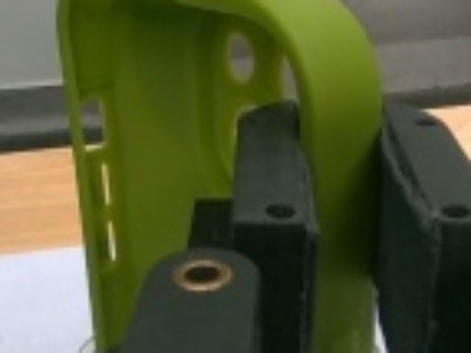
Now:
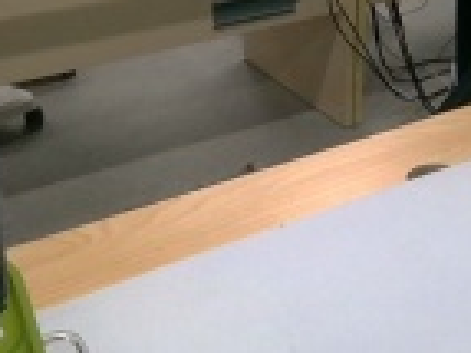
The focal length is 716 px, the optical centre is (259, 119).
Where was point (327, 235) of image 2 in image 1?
out of view
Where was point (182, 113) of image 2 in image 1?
[427, 5]
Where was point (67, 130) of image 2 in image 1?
hidden
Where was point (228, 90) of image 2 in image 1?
out of view
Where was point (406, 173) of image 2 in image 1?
out of view
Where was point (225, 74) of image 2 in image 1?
out of view
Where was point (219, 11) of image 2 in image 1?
out of view
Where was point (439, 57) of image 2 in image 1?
out of view
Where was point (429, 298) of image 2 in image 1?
out of view
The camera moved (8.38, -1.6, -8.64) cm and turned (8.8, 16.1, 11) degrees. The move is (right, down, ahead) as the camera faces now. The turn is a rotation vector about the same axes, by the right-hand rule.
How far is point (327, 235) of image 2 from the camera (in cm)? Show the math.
Same point in image 1: out of view, so can't triangulate
Depth ≈ 44.6 cm
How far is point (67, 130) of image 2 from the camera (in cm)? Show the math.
Same point in image 1: hidden, so can't triangulate
Depth ≈ 194.8 cm
